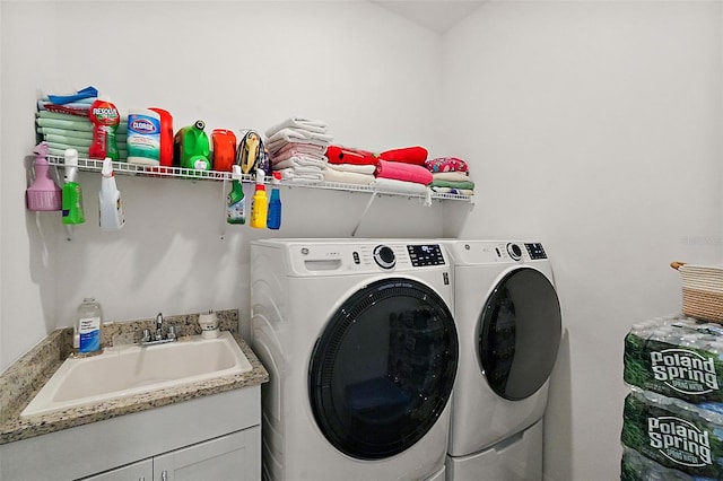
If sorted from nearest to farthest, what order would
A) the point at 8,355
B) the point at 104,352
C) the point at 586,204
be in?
the point at 8,355 → the point at 104,352 → the point at 586,204

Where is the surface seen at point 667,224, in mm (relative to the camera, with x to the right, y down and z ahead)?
(1378, -74, 1508)

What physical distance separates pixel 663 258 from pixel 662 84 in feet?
2.59

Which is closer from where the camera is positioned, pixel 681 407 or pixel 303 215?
pixel 681 407

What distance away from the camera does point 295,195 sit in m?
1.97

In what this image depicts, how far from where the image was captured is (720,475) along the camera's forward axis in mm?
1068

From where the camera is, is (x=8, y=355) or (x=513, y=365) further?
(x=513, y=365)

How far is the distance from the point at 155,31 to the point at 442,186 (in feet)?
5.81

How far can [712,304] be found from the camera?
1.24m

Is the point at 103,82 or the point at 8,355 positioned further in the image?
the point at 103,82

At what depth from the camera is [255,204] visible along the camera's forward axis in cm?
149

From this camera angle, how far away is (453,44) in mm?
2543

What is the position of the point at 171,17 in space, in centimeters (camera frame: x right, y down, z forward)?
(-93, -110, 164)

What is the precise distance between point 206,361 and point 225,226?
0.67 metres

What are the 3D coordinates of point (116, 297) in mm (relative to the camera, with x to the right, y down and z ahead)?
(-1119, 261, 1530)

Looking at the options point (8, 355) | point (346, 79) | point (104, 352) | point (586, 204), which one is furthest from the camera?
point (346, 79)

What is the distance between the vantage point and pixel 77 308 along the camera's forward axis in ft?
4.78

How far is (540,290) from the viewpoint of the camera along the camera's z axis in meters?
1.71

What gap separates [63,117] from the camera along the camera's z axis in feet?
4.19

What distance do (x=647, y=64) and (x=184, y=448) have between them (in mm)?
2501

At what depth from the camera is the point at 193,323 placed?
1.66 metres

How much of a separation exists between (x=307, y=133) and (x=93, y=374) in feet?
4.48

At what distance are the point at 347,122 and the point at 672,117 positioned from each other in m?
1.65
